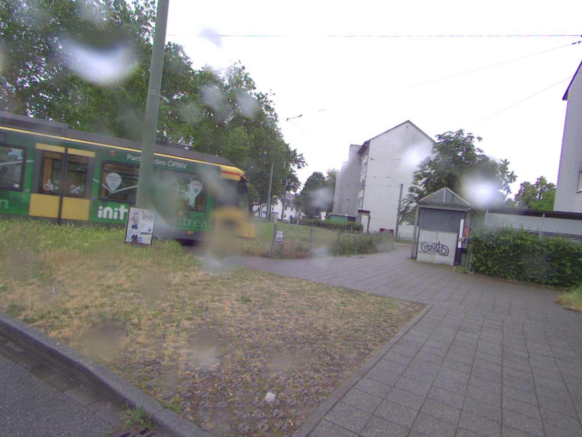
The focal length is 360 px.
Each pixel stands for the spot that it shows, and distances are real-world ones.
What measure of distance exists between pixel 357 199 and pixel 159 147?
53.4 metres

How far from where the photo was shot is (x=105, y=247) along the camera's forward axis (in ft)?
26.6

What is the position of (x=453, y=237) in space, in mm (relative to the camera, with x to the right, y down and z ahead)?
(6920, 793, 15140)

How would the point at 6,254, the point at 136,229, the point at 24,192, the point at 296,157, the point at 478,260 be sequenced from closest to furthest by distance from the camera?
the point at 6,254
the point at 136,229
the point at 24,192
the point at 478,260
the point at 296,157

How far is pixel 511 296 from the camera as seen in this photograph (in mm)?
8754

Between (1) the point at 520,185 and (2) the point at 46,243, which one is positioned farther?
(1) the point at 520,185

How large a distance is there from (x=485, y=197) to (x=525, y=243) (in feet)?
87.0

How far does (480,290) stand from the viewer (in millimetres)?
9284

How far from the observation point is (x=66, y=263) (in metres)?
6.96

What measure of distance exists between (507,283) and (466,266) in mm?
4386

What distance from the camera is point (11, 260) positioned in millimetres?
6451

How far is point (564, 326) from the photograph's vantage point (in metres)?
6.29

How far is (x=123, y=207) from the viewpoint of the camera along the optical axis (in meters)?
11.8

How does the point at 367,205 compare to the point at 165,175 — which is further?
the point at 367,205

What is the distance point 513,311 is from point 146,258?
793 cm

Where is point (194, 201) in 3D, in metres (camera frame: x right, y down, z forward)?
(-4.03, -0.67, 15.12)

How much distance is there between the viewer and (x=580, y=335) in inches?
229

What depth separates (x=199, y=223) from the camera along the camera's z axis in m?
12.8

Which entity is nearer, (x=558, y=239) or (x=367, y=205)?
(x=558, y=239)

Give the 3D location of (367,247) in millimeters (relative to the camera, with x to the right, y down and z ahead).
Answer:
(4042, 1480, 18940)

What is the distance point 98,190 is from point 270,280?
919 centimetres

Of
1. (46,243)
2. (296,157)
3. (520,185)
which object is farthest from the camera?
(520,185)

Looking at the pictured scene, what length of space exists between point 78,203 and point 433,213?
13798 mm
